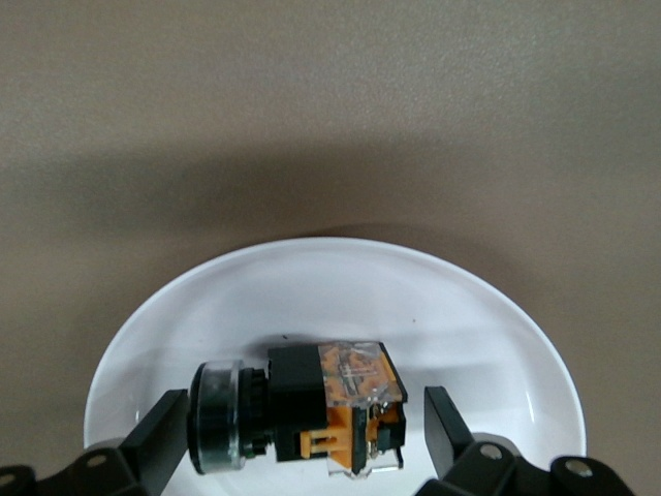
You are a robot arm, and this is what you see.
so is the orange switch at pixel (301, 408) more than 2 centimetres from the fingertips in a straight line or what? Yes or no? yes
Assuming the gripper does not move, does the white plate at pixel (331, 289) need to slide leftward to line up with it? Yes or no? yes
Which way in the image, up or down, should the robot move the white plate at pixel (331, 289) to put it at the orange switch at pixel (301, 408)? down
